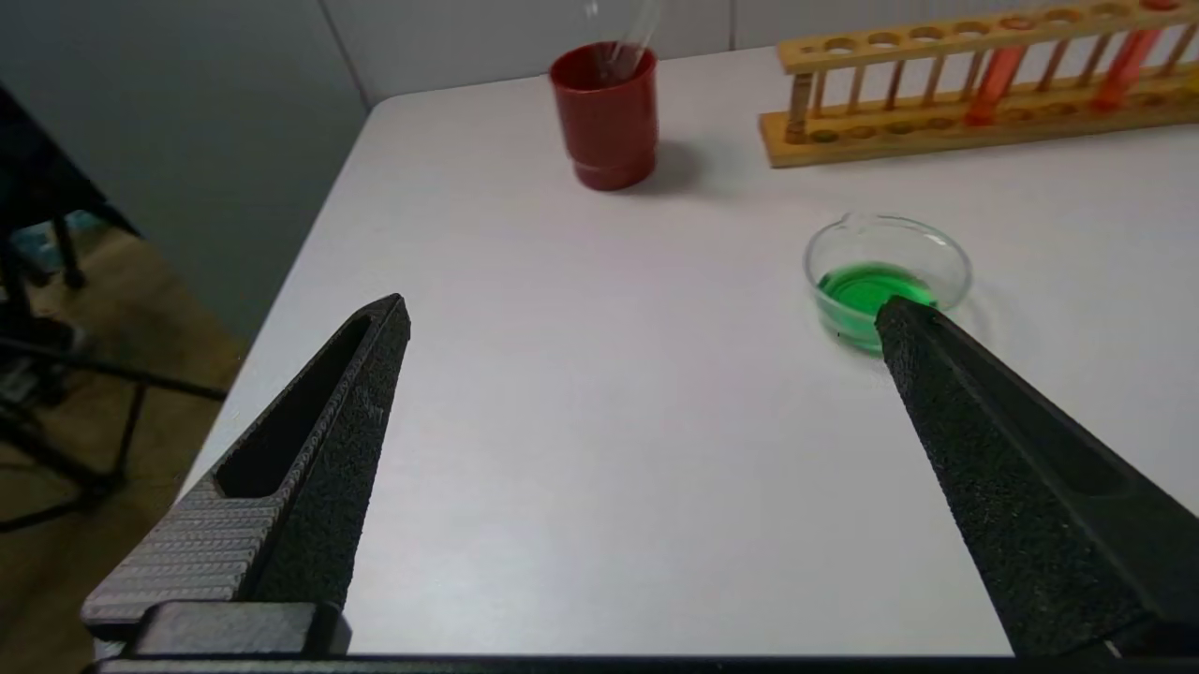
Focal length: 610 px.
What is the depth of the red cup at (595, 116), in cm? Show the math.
Real size ≈ 7.3 cm
Edge pixels: (559, 117), (655, 115)
Size in the image = √((655 − 559)² + (117 − 115)²) = 96 px
Distance from the camera = focal length × real size / size in the image = 610 × 7.3 / 96 = 46.4 cm
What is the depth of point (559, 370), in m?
0.379
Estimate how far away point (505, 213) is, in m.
0.491
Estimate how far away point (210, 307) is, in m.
1.003
